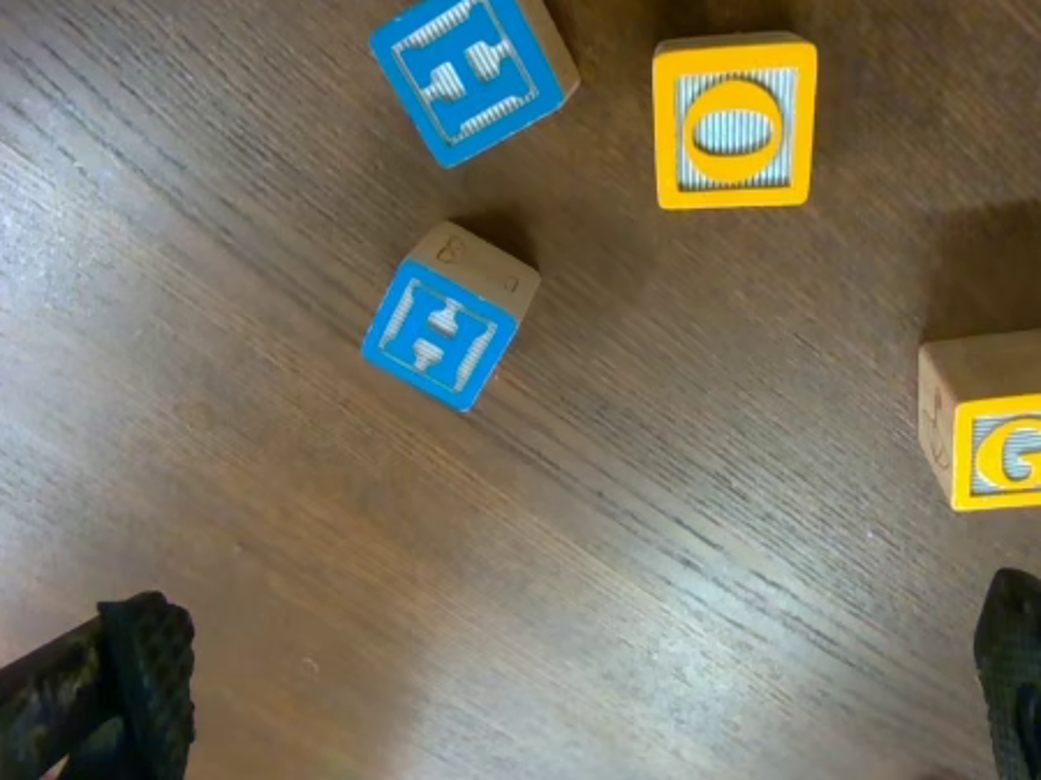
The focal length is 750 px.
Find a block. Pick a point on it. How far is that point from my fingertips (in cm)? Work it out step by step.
Where the fingertips would meet: pixel (552, 630), depth ≈ 9.5 cm
Block: pixel (1009, 390), depth ≈ 16.4 cm
Ahead = object depth - fingertip depth = 16.4 - 9.5 = 6.9 cm
Right of the fingertips ≈ 10.0 cm
Down from the fingertips ≈ -2.8 cm
Straight-line distance = √(ahead² + right² + down²) = √(6.9² + 10.0² + (-2.8)²) = 12.5 cm
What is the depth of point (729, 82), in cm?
14.0
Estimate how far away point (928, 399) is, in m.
0.19
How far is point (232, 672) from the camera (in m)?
0.29
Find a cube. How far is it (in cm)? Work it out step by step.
Position in the image: (732, 82)
Edge pixels: (733, 39), (739, 208)
Size in the image = √((739 - 733)² + (208 - 39)²) = 169 px
Real size ≈ 3.1 cm
Depth = focal length · real size / size in the image = 750 · 3.1 / 169 = 13.8 cm
